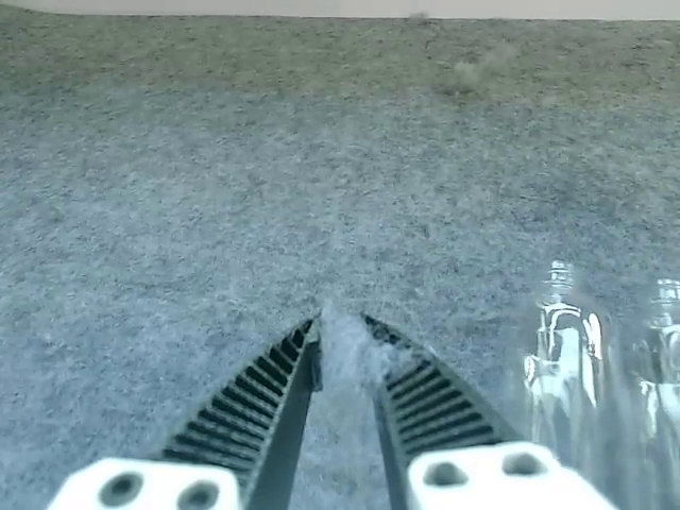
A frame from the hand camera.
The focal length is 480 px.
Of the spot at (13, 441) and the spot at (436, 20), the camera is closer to the spot at (13, 441).
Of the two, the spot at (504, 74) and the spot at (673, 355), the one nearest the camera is the spot at (673, 355).
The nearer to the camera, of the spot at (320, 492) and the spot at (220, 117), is the spot at (320, 492).
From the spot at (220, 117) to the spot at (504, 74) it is 19 centimetres.
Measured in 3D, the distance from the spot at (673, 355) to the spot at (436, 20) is 30 centimetres.
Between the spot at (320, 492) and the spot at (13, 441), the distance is 12 centimetres.
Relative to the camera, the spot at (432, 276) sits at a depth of 23 centimetres.
